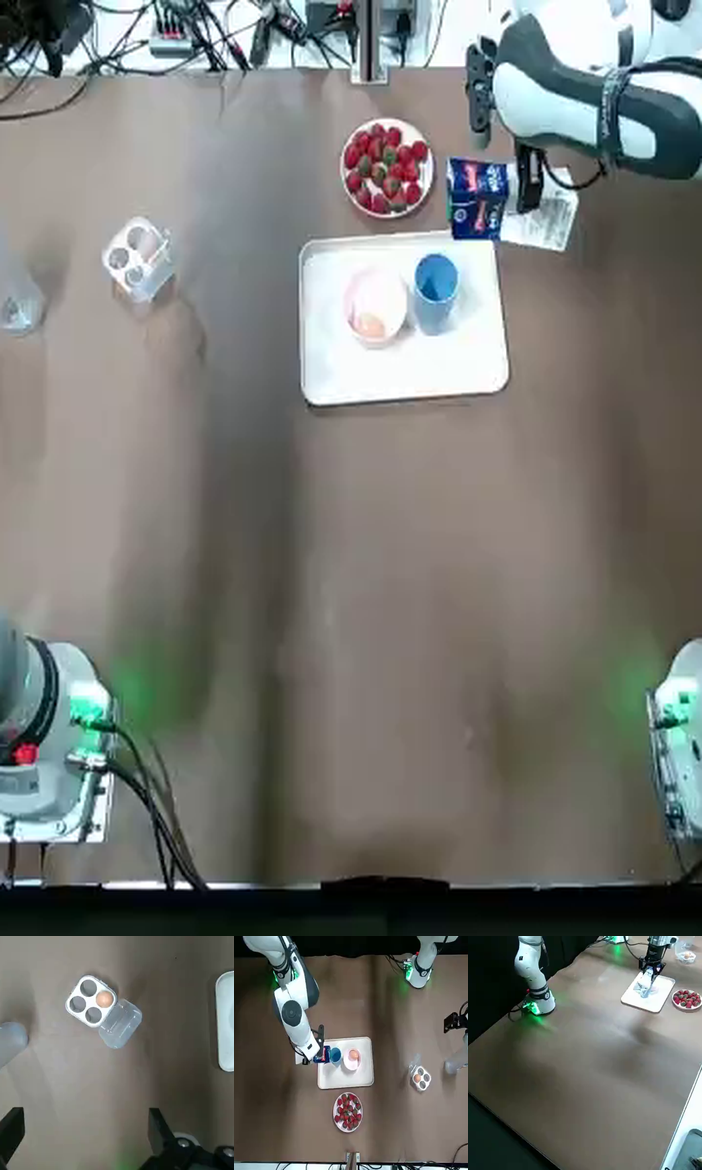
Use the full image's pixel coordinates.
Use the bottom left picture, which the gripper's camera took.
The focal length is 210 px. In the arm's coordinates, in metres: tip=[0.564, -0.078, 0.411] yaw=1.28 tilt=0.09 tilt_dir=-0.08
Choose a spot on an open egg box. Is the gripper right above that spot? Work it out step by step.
Open egg box: at (91, 1008)
Spot straight below the gripper: (95, 1028)
Offset right in the picture ~ -0.009 m
Offset up in the picture ~ 0.055 m
Picture right, in the arm's axes = (cos(yaw), sin(yaw)) = (cos(1.28), sin(1.28)) = (0.287, 0.958)
Picture up, in the arm's axes = (-sin(yaw), cos(yaw)) = (-0.958, 0.287)
Move = offset right * picture right + offset up * picture up = -0.009 * (0.287, 0.958) + 0.055 * (-0.958, 0.287) = (-0.055, 0.007) m
New position = tip + move = (0.564, -0.078) + (-0.055, 0.007) = (0.509, -0.071) m
Distance to move = sqrt((-0.055)**2 + 0.007**2) = 0.055 m
Lined up (within 0.02 m)? 0.055 >= 0.02, so no
